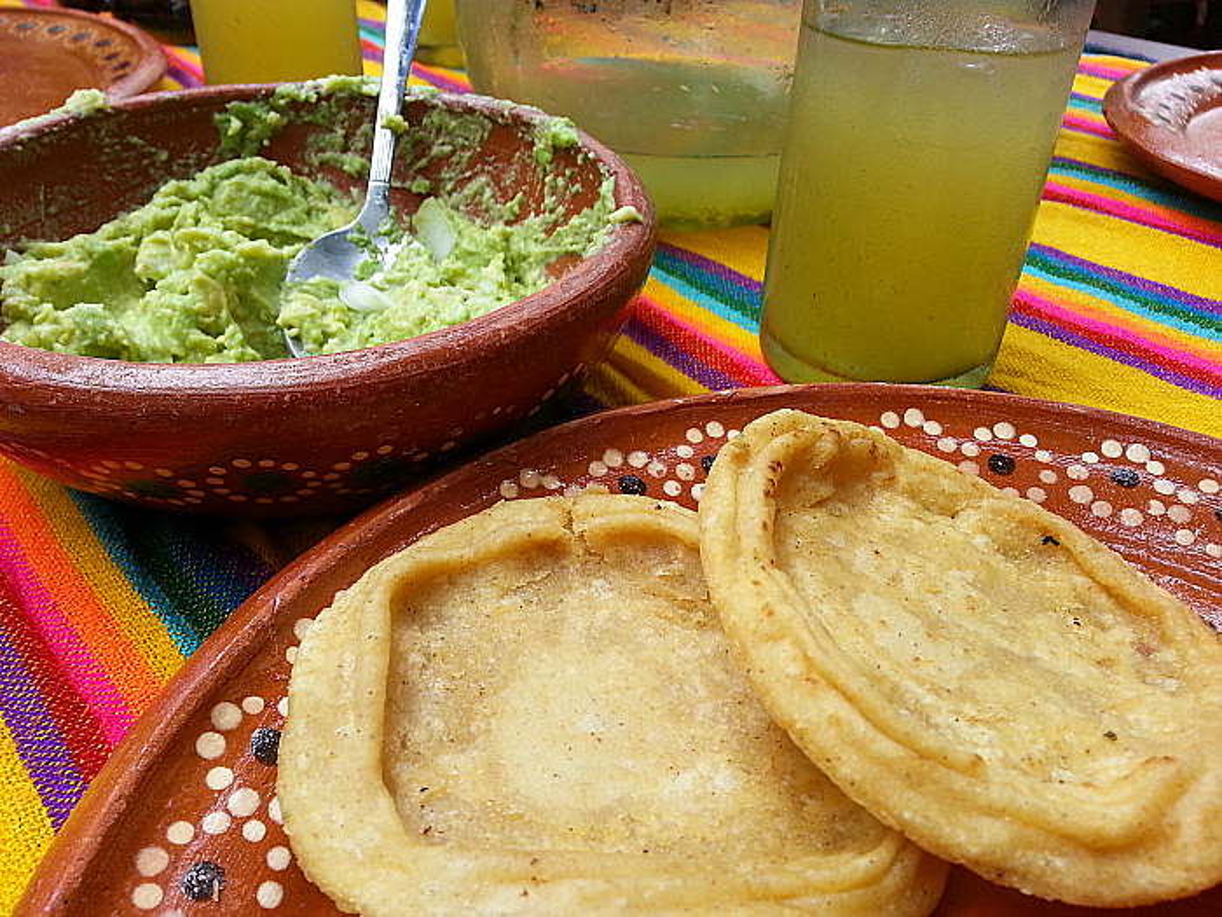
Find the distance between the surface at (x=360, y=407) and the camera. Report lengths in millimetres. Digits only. 299
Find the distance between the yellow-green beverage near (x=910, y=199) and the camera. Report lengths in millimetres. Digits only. 352
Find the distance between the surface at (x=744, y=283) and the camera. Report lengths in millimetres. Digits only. 454
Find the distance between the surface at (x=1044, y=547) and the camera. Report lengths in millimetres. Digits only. 304
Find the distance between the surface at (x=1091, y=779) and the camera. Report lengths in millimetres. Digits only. 256
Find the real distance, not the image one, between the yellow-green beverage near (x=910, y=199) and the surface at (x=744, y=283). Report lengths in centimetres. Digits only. 11
